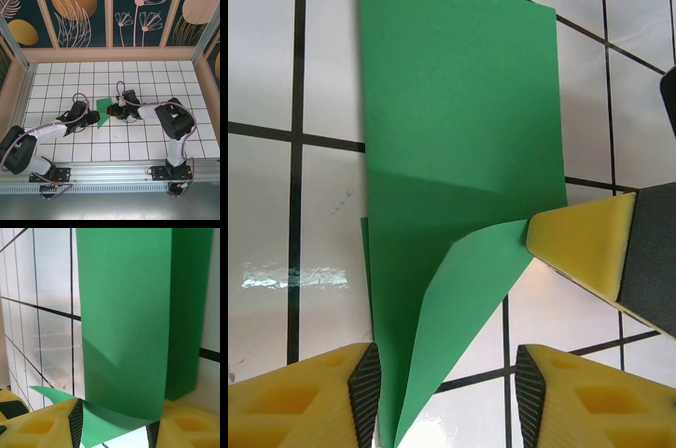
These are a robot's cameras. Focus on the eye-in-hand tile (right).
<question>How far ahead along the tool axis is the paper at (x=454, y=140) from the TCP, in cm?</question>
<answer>10.3</answer>
